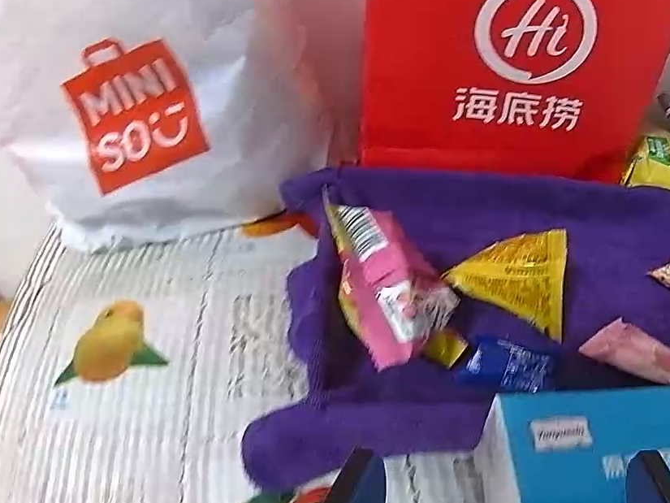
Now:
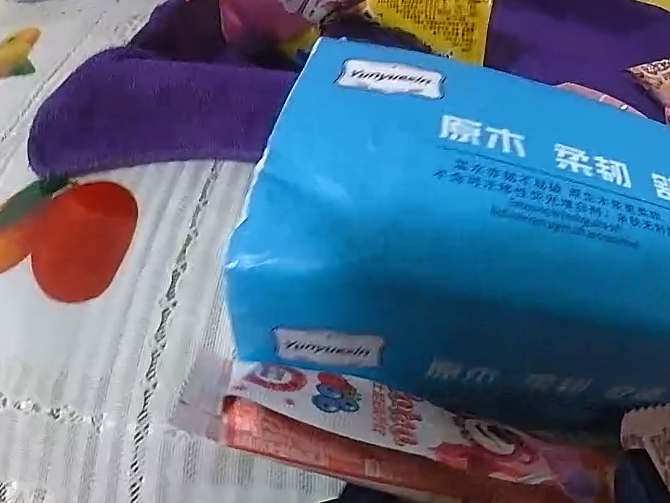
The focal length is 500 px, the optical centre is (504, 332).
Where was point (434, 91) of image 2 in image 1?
[588, 437]
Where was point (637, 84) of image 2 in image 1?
[660, 284]
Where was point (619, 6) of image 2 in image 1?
[629, 199]
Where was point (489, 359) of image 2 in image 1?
out of view
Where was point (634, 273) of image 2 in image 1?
out of view
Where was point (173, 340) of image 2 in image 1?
out of view
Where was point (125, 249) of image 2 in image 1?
out of view
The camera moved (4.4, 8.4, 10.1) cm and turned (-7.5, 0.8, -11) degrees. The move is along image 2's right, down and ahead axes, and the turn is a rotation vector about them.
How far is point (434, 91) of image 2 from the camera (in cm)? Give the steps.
Match in image 1: (588, 437)
Lens distortion: too large to triangulate
Depth by eye ≈ 11.4 cm
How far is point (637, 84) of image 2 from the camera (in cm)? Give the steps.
Match in image 1: (660, 284)
Lens distortion: too large to triangulate
Depth by eye ≈ 27.0 cm
